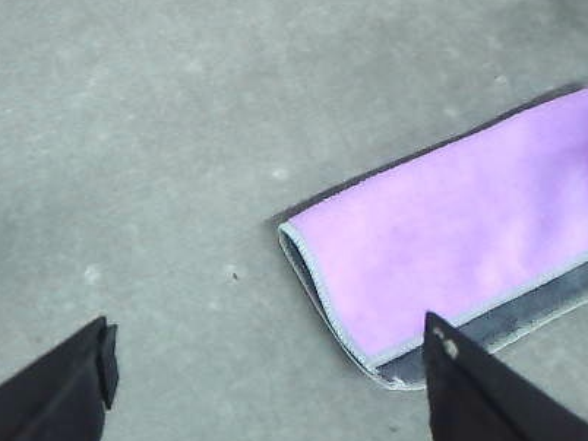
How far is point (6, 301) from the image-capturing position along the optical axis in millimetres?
358

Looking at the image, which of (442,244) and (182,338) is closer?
(182,338)

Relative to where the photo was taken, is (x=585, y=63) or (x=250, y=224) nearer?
(x=250, y=224)

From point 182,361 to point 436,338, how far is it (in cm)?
26.9

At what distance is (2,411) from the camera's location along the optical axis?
3.61 inches

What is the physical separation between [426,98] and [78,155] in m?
0.230

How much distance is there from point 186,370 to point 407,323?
129 millimetres

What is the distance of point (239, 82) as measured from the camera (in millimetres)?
421

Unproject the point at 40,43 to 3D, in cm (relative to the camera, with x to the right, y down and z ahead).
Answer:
(-15.6, -11.0, 39.9)

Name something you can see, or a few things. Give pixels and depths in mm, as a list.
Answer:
- cloth (483, 232): 419 mm
- counter (72, 48): 403 mm

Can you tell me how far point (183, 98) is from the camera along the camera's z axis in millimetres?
410

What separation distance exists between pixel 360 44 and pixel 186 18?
0.389 ft

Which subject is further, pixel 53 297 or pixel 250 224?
pixel 250 224

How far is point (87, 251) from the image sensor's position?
1.227ft

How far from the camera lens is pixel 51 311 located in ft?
1.187

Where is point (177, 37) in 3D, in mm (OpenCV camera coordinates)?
(-75, -119, 420)

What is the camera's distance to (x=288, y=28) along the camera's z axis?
43.9 centimetres

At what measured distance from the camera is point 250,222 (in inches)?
15.72
